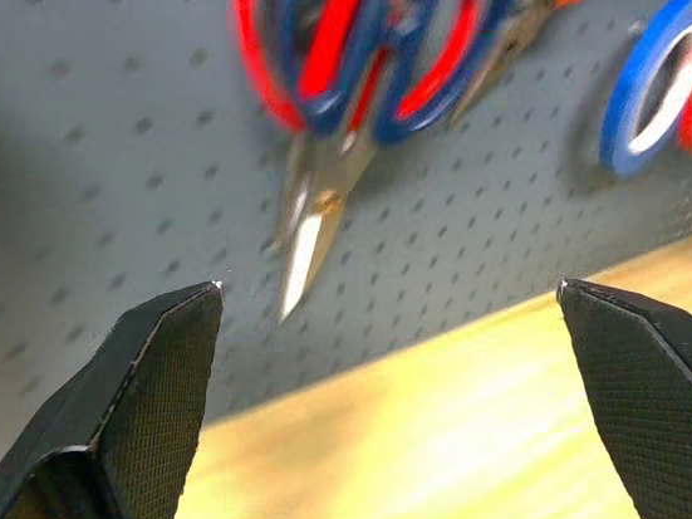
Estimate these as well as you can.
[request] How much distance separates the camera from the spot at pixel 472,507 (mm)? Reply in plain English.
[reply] The range from the camera to the spot at pixel 472,507 is 291 millimetres.
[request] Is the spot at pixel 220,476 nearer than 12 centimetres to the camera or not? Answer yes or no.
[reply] no
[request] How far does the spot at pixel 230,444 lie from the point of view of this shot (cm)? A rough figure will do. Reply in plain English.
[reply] From the viewpoint of this photo, the spot at pixel 230,444 is 31 centimetres away.
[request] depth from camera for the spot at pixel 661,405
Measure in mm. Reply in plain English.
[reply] From where the picture was taken, the spot at pixel 661,405 is about 71 millimetres away.
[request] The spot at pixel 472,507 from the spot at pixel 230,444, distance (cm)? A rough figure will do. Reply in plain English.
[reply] The 3D distance between the spot at pixel 472,507 and the spot at pixel 230,444 comes to 15 centimetres.
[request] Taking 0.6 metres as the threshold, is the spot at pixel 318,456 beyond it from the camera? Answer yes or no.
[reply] no
